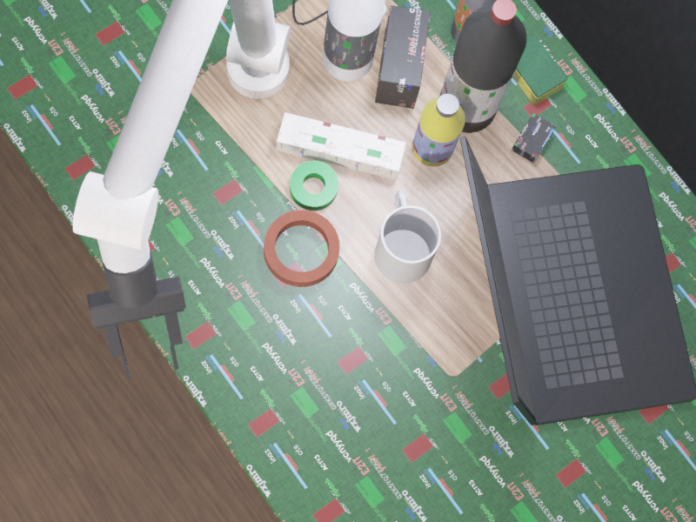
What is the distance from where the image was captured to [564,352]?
198.1 cm

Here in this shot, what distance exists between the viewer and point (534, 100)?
2.089m

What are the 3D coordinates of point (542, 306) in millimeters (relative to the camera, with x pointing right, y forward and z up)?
(275, 1999, -65)

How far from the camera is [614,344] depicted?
1.990 meters

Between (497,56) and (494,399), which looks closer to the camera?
(497,56)

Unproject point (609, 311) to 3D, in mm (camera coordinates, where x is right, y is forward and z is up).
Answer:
(371, 2005, -71)

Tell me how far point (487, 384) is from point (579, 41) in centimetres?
86.4

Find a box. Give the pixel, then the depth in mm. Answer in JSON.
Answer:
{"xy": [340, 145], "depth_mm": 2022}

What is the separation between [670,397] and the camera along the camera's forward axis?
6.478 ft

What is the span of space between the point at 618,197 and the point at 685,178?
53.6cm

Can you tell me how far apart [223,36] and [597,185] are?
1.947 feet

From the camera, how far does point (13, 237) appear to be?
2.645 meters

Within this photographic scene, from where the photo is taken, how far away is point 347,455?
76.12 inches

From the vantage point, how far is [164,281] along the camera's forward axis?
64.79 inches

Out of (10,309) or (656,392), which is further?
(10,309)

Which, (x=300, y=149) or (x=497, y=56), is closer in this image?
(x=497, y=56)

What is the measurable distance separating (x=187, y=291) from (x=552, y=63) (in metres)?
0.633

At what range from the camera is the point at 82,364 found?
2.585 meters
